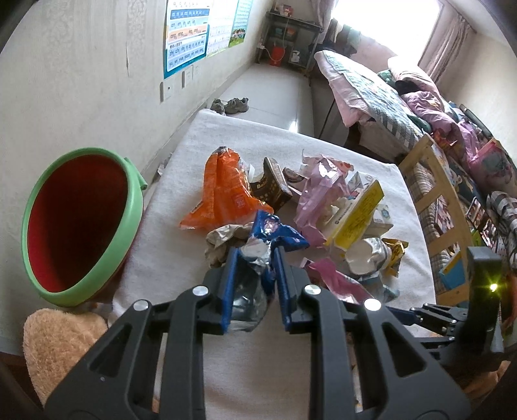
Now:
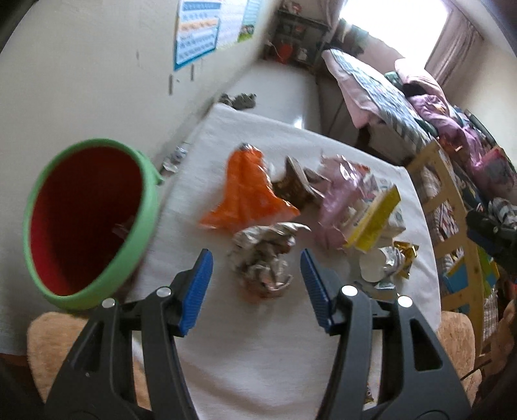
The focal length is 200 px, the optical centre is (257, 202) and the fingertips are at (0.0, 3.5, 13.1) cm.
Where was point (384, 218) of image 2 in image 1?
[366, 215]
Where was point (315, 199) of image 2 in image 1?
[292, 197]
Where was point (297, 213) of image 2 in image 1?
[271, 211]
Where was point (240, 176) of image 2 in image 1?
[217, 178]
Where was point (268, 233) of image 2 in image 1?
[239, 231]
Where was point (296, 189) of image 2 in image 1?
[272, 189]
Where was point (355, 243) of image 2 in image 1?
[334, 241]
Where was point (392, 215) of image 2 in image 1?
[377, 212]
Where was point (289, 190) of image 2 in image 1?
[267, 190]
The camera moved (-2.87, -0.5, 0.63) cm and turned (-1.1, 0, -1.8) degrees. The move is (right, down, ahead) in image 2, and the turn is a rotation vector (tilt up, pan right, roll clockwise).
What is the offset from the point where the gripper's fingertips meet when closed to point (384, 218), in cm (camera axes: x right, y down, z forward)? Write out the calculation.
Match in image 1: (366, 215)
Lens distortion: too large to triangulate
Estimated depth ≈ 23.7 cm
Right of the camera ≈ 17.7 cm
Down from the camera ≈ 2.2 cm
Offset = (right, down, depth) - fingertips = (17.7, 2.2, 23.7) - (0.0, 3.5, 13.1) = (17.7, -1.3, 10.6) cm
Between the fingers? no
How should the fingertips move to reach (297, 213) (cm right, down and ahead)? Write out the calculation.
Match in image 1: (271, 211)
Lens distortion: small
Corrected for the turn = (271, 211) rotated by (1.1, 0, 1.8) degrees = (271, 208)
Parallax in x = 271 - 297 = -26 px
Pixels from centre = 271 - 257 = 14 px
Depth = (focal length × move right - pixels from centre × move ahead) / parallax = (200 × (-2.87) - 14 × 0.63) / (-26) = (-574 - 8.82) / (-26) = -582.82 / (-26) = 22.4 cm
Right of the camera = (x - centre x) × depth / focal length = (297 - 257) × 22.4 / 200 = 4.5 cm
Down from the camera = (y - centre y) × depth / focal length = (213 - 202) × 22.4 / 200 = 1.2 cm
Offset = (right, down, depth) - fingertips = (4.5, 1.2, 22.4) - (0.0, 3.5, 13.1) = (4.5, -2.3, 9.3) cm
Between the fingers? no
